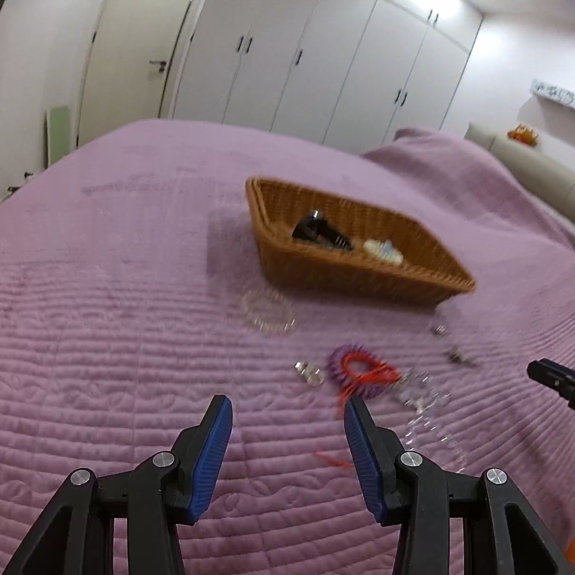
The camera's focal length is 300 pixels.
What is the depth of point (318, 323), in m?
0.27
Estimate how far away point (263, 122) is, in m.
1.73
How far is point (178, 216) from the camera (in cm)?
33.8
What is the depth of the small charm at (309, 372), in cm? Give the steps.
True span ~ 2.3 cm
Endpoints: (301, 362), (321, 385)
Span in the image = sqrt((321 - 301)**2 + (385 - 362)**2) = 30 px
Distance from the camera = focal length * true span / span in the image = 300 * 2.3 / 30 = 23.0 cm
